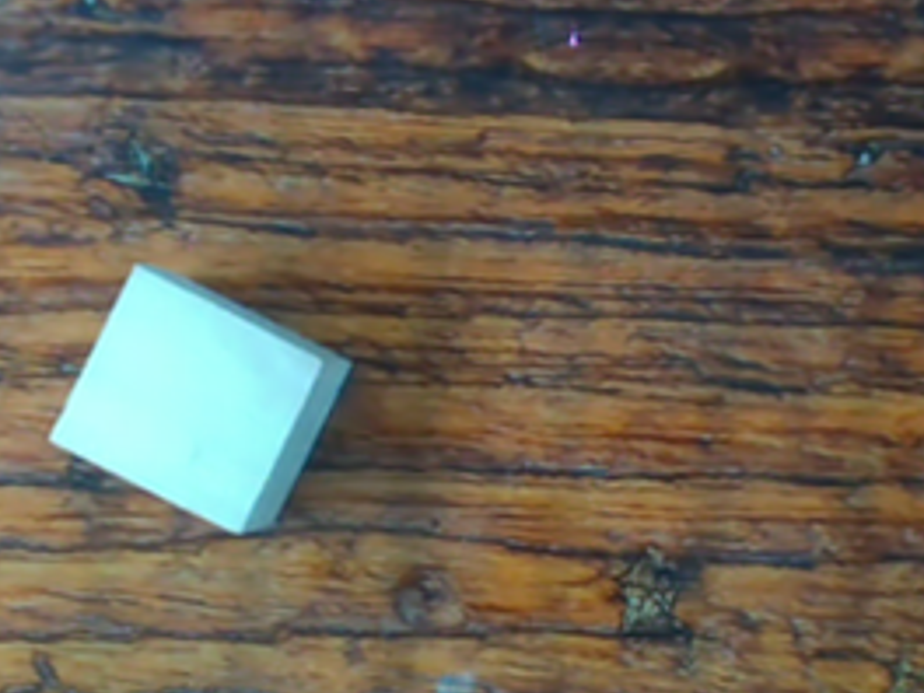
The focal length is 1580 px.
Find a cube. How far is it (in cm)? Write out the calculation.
Position in the image: (201, 397)
Edges: (155, 494), (245, 313)
Span in pixels = √((245 − 155)² + (494 − 313)²) = 202 px
Physical span ≈ 4.8 cm
Depth = focal length × physical span / span in pixels = 1580 × 4.8 / 202 = 37.5 cm
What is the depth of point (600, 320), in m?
0.421
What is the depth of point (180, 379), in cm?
37.5
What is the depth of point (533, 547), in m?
0.421
